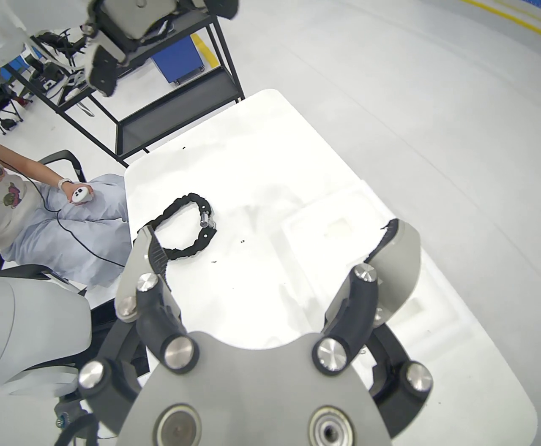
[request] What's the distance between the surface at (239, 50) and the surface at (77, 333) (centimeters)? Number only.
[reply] 253.5
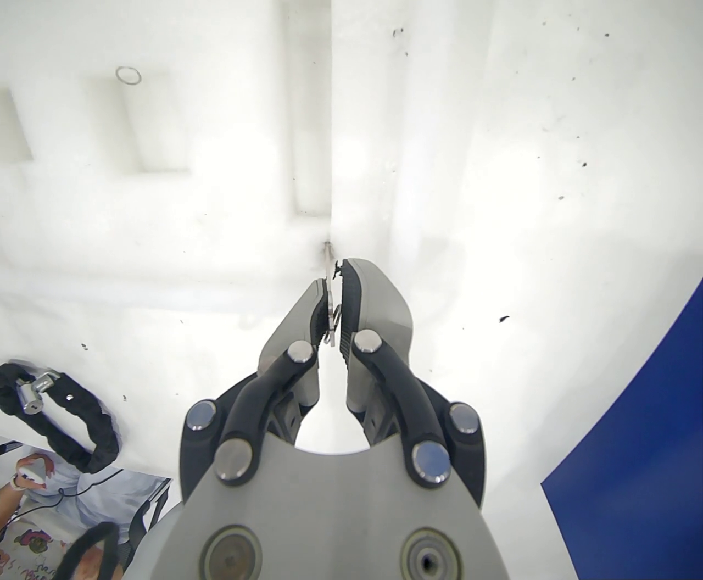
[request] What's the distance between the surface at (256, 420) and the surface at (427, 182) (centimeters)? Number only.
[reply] 14.8
